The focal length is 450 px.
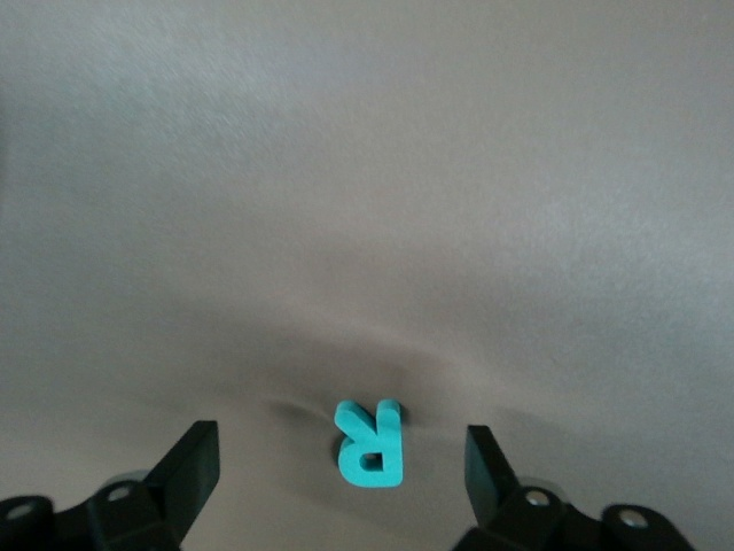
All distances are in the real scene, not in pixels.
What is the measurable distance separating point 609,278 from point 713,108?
0.067m

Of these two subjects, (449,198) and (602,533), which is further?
(449,198)

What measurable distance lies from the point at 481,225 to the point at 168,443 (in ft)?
0.504

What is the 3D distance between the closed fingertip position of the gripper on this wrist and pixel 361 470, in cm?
1.7

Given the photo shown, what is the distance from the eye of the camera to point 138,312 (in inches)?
6.80

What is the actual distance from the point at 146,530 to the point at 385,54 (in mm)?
152

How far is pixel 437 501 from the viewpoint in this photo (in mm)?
185

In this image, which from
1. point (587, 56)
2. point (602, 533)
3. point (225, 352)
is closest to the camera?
point (602, 533)

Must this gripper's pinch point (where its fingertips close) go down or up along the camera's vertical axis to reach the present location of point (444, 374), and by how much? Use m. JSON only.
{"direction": "up", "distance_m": 0.025}

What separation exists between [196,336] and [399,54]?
12.9cm

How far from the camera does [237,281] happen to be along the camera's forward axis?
169 mm

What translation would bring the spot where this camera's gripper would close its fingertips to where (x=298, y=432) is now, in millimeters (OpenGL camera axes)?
(-19, 1, -16)

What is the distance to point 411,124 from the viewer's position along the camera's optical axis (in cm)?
15.7

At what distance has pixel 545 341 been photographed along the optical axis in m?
0.171

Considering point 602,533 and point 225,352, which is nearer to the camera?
point 602,533

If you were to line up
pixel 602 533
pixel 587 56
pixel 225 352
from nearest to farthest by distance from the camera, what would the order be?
pixel 602 533 < pixel 587 56 < pixel 225 352

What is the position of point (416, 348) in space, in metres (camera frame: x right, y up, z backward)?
(0.018, -0.026, -0.173)

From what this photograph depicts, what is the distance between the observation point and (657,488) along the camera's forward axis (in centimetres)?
18.2

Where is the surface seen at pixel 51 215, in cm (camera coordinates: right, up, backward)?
(-12.1, 2.5, -16.6)

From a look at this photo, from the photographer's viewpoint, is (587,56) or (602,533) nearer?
(602,533)

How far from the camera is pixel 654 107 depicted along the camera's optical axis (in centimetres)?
15.4

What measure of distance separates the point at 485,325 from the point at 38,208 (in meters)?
0.175

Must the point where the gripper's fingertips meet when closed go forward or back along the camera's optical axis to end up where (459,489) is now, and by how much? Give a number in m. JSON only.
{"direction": "forward", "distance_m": 0.020}

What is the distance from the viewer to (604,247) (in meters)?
0.163

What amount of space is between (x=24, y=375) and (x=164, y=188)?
9.8cm

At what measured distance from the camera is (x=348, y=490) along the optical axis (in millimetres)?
185

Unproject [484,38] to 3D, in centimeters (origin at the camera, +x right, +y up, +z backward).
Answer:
(3.9, 8.3, -15.1)
